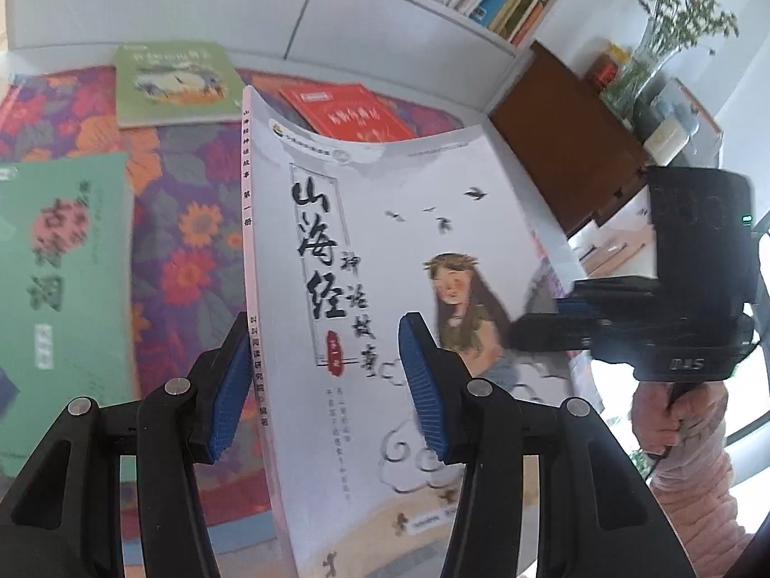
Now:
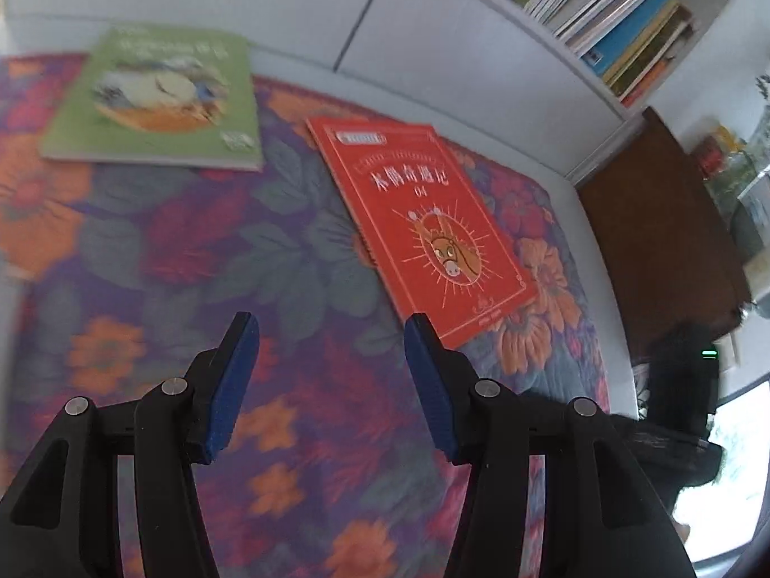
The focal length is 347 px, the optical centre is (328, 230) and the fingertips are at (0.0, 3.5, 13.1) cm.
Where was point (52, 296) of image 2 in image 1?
[157, 198]
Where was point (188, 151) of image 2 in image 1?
[217, 112]
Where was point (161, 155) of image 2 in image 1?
[200, 116]
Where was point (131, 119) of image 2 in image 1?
[171, 99]
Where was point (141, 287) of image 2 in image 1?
[211, 185]
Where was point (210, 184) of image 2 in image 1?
[234, 129]
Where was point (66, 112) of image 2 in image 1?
[123, 100]
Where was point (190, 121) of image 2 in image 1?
[210, 97]
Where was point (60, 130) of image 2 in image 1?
[125, 110]
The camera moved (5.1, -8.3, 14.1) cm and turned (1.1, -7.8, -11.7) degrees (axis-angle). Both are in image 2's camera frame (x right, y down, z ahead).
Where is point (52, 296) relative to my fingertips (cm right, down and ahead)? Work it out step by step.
Match in image 1: (157, 198)
Lens distortion: too large to triangulate
Estimated depth: about 14.4 cm
Right of the camera: about -15.3 cm
Down from the camera: about 3.6 cm
Offset = (right, down, depth) - fingertips = (-15.3, 3.6, 14.4) - (0.0, 3.5, 13.1) = (-15.3, 0.1, 1.3) cm
Between the fingers? no
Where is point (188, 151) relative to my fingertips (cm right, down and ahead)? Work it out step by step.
Match in image 1: (217, 112)
Lens distortion: small
Without the rotation = (217, 112) rotated by (-1.1, 7.8, 11.7) degrees = (292, 108)
Parallax in x = 292 - 188 = 104 px
Pixels from centre = 292 - 328 = -36 px
Depth = (focal length * move right - pixels from centre * move ahead) / parallax = (347 * 5.1 - (-36) * 14.1) / 104 = (1769.7 - (-507.6)) / 104 = 2277.3 / 104 = 21.9 cm
Right of the camera: about -9.6 cm
Down from the camera: about -5.4 cm
Offset = (right, down, depth) - fingertips = (-9.6, -5.4, 21.9) - (0.0, 3.5, 13.1) = (-9.6, -8.9, 8.8) cm
Between the fingers? no
